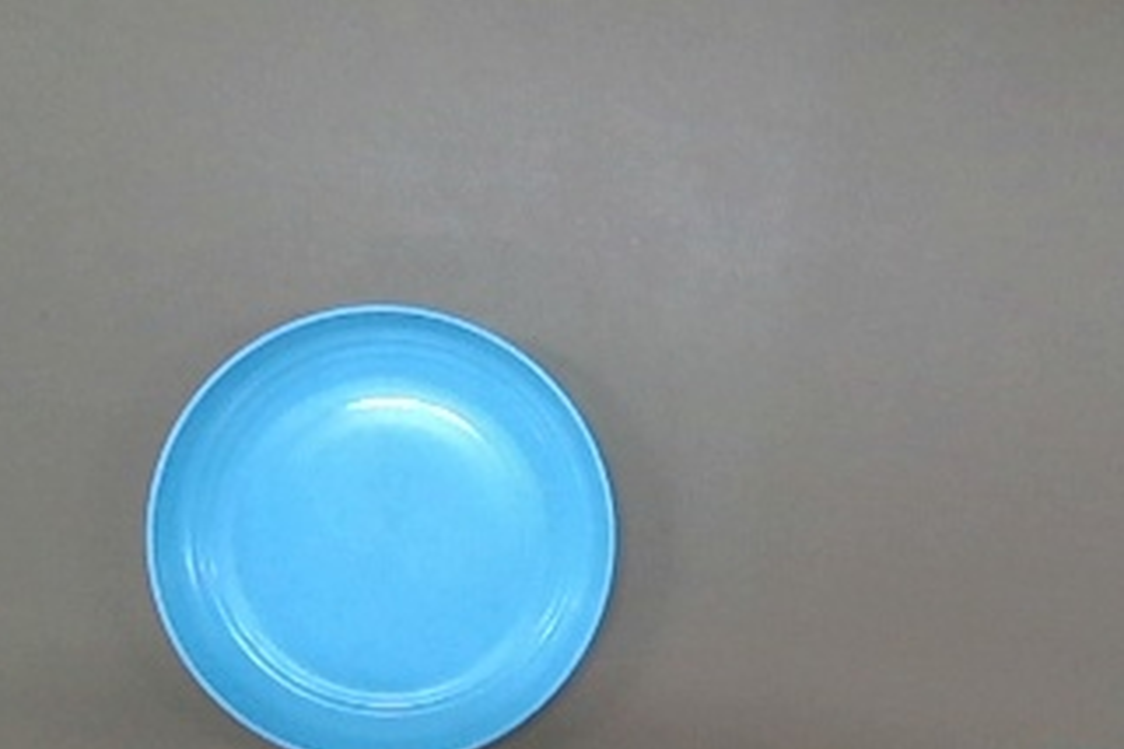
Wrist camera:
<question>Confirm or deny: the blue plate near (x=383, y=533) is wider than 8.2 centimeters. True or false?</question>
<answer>True.</answer>
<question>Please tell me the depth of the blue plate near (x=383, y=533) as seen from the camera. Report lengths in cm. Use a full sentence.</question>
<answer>Along the camera's viewing axis, the blue plate near (x=383, y=533) is 59.6 centimeters out.</answer>
